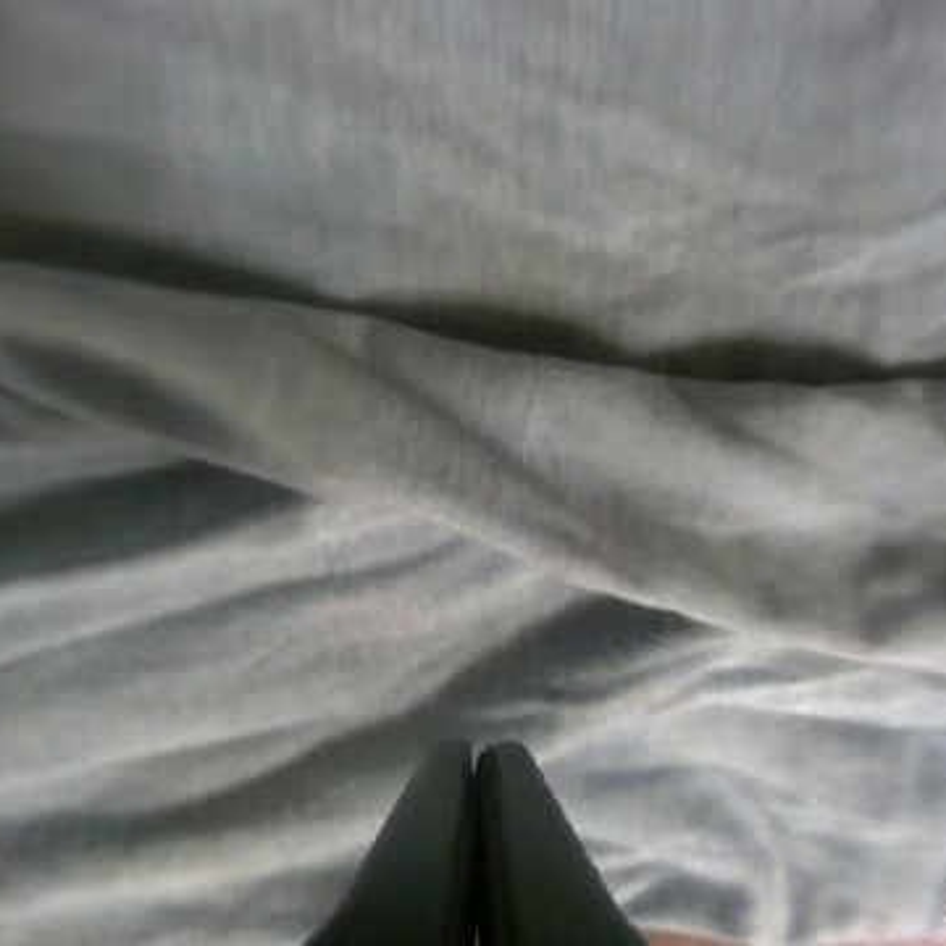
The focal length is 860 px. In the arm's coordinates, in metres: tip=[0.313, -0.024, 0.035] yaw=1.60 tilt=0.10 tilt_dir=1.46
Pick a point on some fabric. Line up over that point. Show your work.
Fabric: pixel (542, 377)
Where the gripper would land: (445, 573)
Offset right in the picture ≈ 0.013 m
Offset up in the picture ≈ 0.033 m
Picture right, in the arm's axes = (cos(yaw), sin(yaw)) = (cos(1.60), sin(1.60)) = (-0.029, 1.000)
Picture up, in the arm's axes = (-sin(yaw), cos(yaw)) = (-1.000, -0.029)
Move = offset right × picture right + offset up × picture up = 0.013 × (-0.029, 1.000) + 0.033 × (-1.000, -0.029) = (-0.033, 0.012) m
Goal = tip + move = (0.313, -0.024) + (-0.033, 0.012) = (0.280, -0.012) m
Length of the move = √((-0.033)² + 0.012²) = 0.035 m
Lined up already (within 0.02 m)? 0.035 ≥ 0.02, so no
